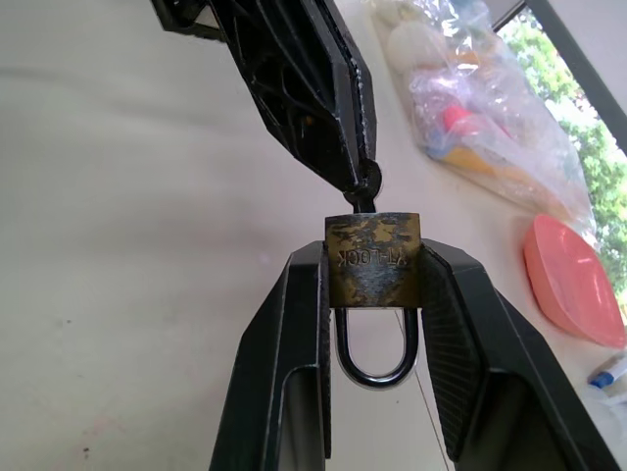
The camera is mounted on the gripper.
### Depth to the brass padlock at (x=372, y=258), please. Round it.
Depth: 10 centimeters.

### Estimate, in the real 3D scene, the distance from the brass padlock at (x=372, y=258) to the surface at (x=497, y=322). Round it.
Straight line: 4 centimeters.

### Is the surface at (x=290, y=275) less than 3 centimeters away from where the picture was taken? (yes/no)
no

